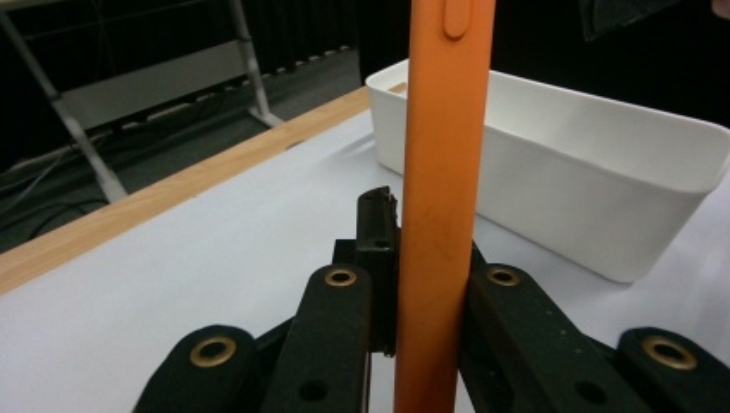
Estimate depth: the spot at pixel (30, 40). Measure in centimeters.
136.6 centimeters
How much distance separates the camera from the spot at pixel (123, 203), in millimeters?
428 millimeters
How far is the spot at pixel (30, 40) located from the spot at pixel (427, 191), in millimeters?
1896 millimeters
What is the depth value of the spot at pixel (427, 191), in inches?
2.7 inches
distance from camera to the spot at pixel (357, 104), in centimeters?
57.2 centimeters
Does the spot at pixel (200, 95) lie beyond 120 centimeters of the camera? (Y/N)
Y
